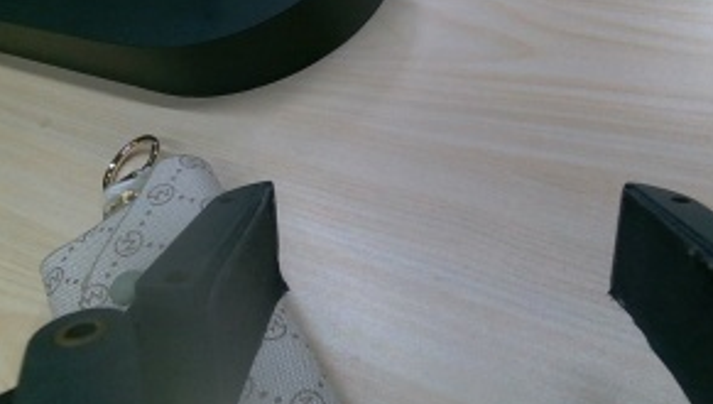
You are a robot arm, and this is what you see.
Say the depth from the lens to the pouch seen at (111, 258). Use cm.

around 16.5 centimeters

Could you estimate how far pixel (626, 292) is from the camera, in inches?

around 3.8 inches

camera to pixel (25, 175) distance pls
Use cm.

around 24.1 centimeters

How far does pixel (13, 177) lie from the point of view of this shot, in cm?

around 24.2 centimeters

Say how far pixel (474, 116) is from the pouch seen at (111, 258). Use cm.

around 12.8 centimeters

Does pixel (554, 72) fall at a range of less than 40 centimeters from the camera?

yes

